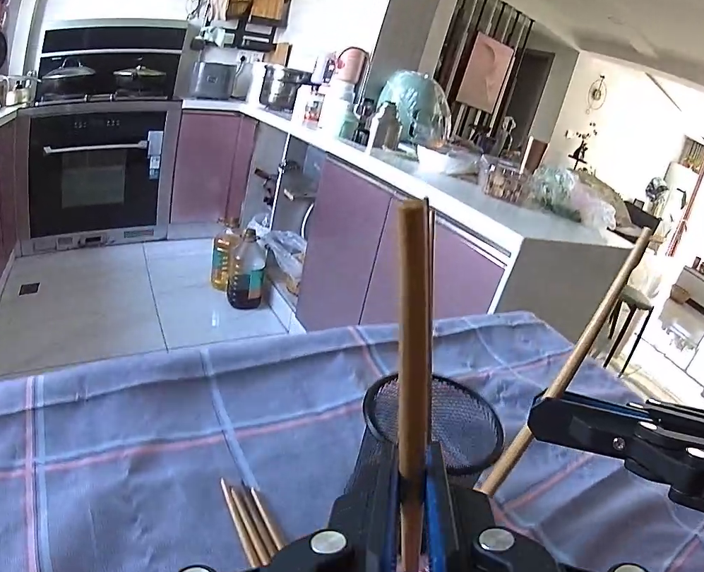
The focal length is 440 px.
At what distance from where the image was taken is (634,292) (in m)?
1.925

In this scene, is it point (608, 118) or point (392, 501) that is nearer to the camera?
point (392, 501)

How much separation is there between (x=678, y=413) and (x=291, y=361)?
323mm

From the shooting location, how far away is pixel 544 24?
3485 millimetres

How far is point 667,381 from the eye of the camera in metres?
2.494

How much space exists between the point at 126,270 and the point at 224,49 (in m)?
1.487

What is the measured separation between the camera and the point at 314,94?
1827mm

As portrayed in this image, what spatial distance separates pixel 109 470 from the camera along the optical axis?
252 millimetres

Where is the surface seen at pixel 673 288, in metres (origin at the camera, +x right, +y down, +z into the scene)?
(3.407, -0.088, 3.742)

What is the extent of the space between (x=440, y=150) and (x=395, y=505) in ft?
3.811

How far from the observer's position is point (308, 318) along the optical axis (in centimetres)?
158.2

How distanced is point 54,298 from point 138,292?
16.51 inches

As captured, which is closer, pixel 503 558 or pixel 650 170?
pixel 503 558

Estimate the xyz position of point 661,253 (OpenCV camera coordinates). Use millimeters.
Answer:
(3884, -554, 4506)

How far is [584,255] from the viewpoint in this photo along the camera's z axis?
0.886m

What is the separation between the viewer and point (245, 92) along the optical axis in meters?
2.341

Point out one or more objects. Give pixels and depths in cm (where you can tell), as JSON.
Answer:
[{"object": "oven", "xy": [94, 172], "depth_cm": 191.2}, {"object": "black mesh holder", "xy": [464, 416]}, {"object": "wooden chopstick", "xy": [413, 342]}]

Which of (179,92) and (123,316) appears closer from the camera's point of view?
(123,316)
